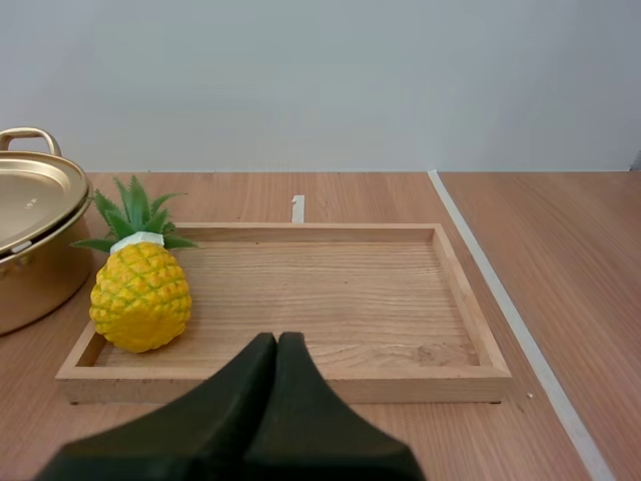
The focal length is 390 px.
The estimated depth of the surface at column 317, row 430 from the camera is 6.1 cm.
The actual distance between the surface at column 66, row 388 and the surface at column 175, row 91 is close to 32.2 cm.
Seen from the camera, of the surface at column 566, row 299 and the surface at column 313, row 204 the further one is the surface at column 313, row 204.
